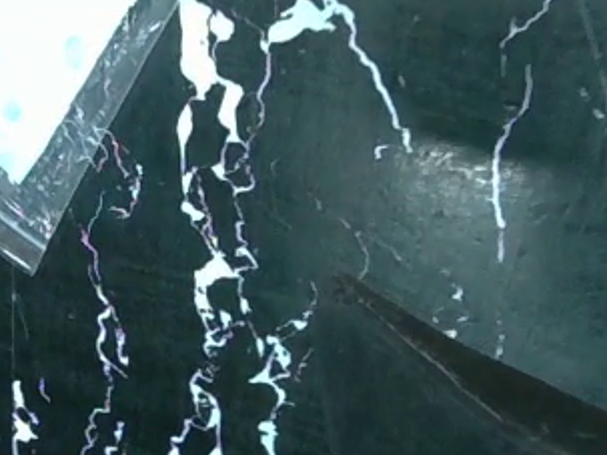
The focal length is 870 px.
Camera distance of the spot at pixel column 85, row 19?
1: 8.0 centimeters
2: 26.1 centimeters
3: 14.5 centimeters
2
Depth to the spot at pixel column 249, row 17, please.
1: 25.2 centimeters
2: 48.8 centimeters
1
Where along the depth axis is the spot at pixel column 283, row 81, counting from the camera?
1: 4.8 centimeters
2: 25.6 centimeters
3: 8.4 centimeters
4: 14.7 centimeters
2
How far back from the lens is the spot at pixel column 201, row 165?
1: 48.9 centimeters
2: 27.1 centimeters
2
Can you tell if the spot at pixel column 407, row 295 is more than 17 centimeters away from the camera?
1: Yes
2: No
1
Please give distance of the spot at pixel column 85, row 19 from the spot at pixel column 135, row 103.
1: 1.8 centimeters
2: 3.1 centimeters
2
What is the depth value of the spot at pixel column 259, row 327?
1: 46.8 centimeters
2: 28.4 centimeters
2
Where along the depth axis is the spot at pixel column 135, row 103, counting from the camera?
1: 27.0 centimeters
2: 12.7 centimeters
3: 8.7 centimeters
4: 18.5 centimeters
1
